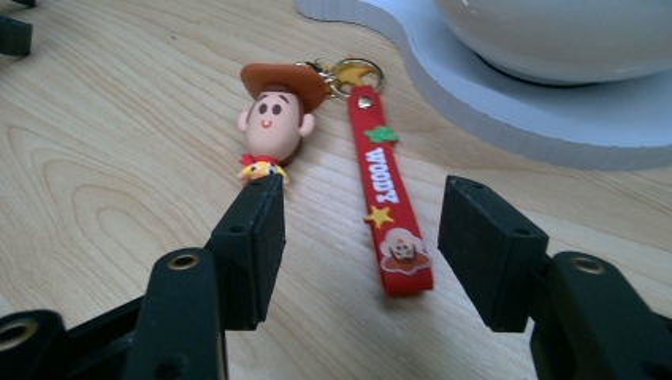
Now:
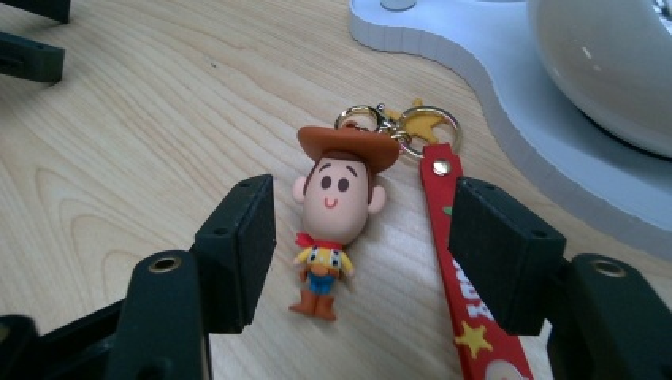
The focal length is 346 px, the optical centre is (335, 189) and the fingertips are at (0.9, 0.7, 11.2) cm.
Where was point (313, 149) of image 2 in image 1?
[253, 85]
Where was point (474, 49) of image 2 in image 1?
[395, 12]
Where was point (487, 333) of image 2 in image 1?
[390, 211]
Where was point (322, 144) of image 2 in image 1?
[260, 79]
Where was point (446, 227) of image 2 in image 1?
[365, 146]
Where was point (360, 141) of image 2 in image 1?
[290, 72]
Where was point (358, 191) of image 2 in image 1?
[290, 115]
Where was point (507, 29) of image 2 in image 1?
out of view
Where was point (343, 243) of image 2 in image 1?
[278, 158]
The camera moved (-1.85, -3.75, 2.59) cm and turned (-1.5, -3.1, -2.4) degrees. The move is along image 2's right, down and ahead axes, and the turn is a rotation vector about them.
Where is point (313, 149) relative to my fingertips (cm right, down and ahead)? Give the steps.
Match in image 1: (253, 85)
Lens distortion: small
Without the rotation = (253, 85) rotated by (1.5, 3.1, 2.4) degrees = (277, 73)
Disparity in y = 73 - 149 = -76 px
Pixels from centre = 73 - 189 = -116 px
Depth = (focal length * move down - pixels from centre * move ahead) / disparity = (346 * (-3.75) - (-116) * 2.59) / (-76) = (-1297.5 - (-300.44)) / (-76) = -997.06 / (-76) = 13.1 cm
Right of the camera = (x - centre x) * depth / focal length = (313 - 335) * 13.1 / 346 = -0.8 cm
Down from the camera = (y - centre y) * depth / focal length = (149 - 189) * 13.1 / 346 = -1.5 cm
From the fingertips = (right, down, depth) - fingertips = (-0.8, -1.5, 13.1) - (0.9, 0.7, 11.2) = (-1.7, -2.2, 1.9) cm
Between the fingers? no
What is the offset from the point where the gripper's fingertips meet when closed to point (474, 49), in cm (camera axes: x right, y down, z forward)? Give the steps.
Match in image 1: (395, 12)
Lens distortion: small
Without the rotation = (395, 12) rotated by (1.5, 3.1, 2.4) degrees = (423, 1)
Disparity in x = 423 - 474 = -51 px
Pixels from centre = 423 - 335 = 88 px
Depth = (focal length * move right - pixels from centre * move ahead) / disparity = (346 * (-1.85) - 88 * 2.59) / (-51) = (-640.1 - 227.92) / (-51) = -868.02 / (-51) = 17.0 cm
Right of the camera = (x - centre x) * depth / focal length = (474 - 335) * 17.0 / 346 = 6.8 cm
Down from the camera = (y - centre y) * depth / focal length = (49 - 189) * 17.0 / 346 = -6.9 cm
From the fingertips = (right, down, depth) - fingertips = (6.8, -6.9, 17.0) - (0.9, 0.7, 11.2) = (5.9, -7.6, 5.8) cm
Between the fingers? no
